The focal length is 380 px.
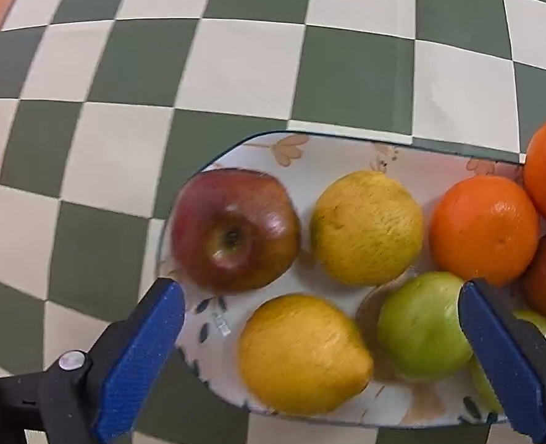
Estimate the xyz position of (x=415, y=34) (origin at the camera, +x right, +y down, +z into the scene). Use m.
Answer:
(0.098, -0.130, 0.228)

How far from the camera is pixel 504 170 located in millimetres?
187

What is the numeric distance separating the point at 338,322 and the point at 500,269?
0.275 feet

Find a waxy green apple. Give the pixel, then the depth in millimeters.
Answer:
[424, 334], 154 millimeters

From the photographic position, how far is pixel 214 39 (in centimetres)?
24.4

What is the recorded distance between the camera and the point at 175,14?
0.250m

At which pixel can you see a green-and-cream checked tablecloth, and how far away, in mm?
(254,34), 241 mm

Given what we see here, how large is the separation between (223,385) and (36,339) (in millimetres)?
156

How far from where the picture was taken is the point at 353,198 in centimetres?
16.7

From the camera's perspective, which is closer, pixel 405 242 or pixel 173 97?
pixel 405 242

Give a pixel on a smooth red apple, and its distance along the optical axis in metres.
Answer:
[236, 238], 0.163 metres

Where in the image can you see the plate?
(254, 151)

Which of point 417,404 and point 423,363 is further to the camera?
point 417,404

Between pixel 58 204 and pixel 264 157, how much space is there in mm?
158

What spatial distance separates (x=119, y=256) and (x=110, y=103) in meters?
0.108

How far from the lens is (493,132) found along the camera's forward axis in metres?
0.215

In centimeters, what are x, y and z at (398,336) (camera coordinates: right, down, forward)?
(5.5, 5.4, 16.1)

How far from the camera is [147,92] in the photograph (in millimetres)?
245

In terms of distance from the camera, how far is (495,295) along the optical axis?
9.6cm

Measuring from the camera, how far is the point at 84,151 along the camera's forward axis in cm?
24.5
